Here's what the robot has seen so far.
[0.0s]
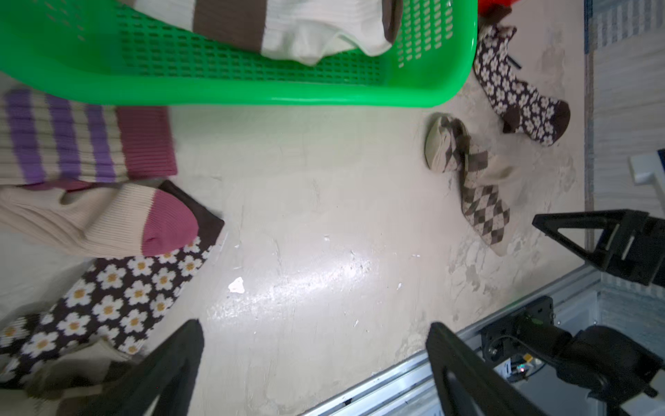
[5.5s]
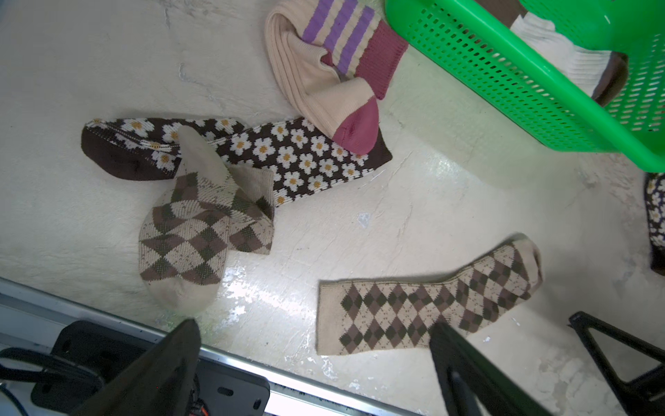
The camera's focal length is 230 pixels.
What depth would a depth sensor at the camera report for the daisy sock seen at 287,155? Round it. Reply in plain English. The distance from the camera to the daisy sock seen at 287,155 comes out to 9 inches.
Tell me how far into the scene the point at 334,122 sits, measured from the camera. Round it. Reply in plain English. The camera depth at the point at 334,122 is 9 inches.
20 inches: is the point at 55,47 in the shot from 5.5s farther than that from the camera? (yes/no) No
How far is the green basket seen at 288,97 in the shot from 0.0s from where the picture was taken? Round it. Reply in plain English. The green basket seen at 288,97 in the shot from 0.0s appears at a camera distance of 6 inches.
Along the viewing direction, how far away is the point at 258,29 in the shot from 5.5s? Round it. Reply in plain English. In camera coordinates, the point at 258,29 in the shot from 5.5s has a depth of 9 inches.
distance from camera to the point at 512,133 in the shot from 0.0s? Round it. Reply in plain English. As far as I can tell, the point at 512,133 in the shot from 0.0s is 16 inches from the camera.
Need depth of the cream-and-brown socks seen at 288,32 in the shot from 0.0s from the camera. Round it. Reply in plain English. The cream-and-brown socks seen at 288,32 in the shot from 0.0s has a depth from the camera of 9 inches.
